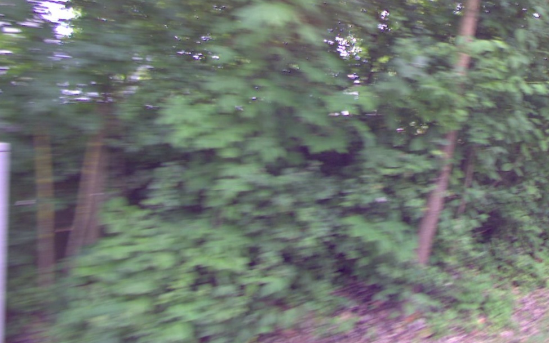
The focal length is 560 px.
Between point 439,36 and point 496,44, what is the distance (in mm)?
1033

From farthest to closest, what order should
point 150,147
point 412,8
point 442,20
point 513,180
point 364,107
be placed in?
point 513,180 → point 412,8 → point 442,20 → point 150,147 → point 364,107

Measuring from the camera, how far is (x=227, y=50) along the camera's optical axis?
9.15ft

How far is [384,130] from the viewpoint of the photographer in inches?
143

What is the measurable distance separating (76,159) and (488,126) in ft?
8.39

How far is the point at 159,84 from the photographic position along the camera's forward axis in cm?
322

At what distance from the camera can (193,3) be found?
10.9 feet

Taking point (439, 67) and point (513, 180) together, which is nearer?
point (439, 67)

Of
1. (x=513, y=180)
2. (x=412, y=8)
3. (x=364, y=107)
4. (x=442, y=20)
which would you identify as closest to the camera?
(x=364, y=107)

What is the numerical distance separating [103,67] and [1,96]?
518mm

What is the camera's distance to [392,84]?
290 centimetres

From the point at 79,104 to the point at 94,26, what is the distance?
58 cm

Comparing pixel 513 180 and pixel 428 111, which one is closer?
pixel 428 111

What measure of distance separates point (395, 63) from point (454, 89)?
45 cm

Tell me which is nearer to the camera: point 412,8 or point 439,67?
point 439,67

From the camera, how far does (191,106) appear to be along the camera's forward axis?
298cm

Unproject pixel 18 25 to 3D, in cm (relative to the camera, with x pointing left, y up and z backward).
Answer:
(134, 75, -304)

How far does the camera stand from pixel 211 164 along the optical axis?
319 cm

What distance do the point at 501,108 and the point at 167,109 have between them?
263cm

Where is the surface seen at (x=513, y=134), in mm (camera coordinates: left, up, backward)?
(-1855, 274, -4188)

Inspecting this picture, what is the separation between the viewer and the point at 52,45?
297 centimetres

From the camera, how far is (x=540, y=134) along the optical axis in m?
4.09

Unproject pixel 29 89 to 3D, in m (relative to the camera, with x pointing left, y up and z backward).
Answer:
(1.22, 0.40, -2.90)
